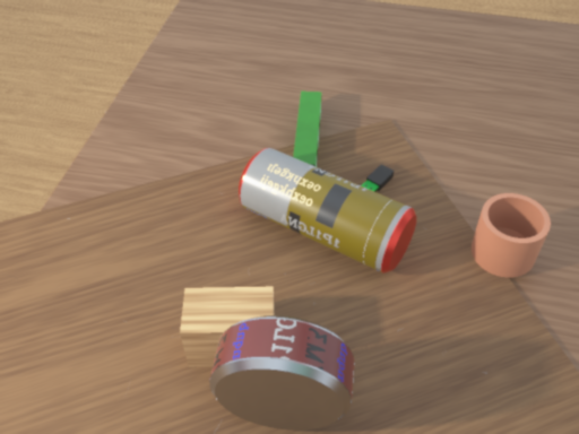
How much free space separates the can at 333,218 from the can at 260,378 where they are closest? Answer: Approx. 89 mm
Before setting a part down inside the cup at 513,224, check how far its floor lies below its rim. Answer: Approx. 35 mm
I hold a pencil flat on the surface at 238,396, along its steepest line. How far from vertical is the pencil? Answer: Approx. 0°
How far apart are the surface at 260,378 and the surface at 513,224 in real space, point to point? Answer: Approx. 257 mm
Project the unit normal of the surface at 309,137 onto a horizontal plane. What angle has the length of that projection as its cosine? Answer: Approx. 90°
